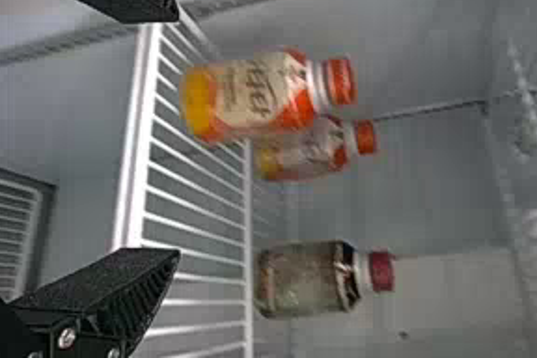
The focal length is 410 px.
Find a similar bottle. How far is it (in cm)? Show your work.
Pixel: (314, 153)
Edges: (260, 170), (373, 127)
Apparent size = √((373 − 260)² + (170 − 127)²) = 121 px
Real size ≈ 12.7 cm
Depth = focal length × real size / apparent size = 410 × 12.7 / 121 = 43.0 cm
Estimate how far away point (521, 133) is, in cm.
40.7
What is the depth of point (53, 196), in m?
0.70
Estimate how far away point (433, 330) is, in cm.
47.9
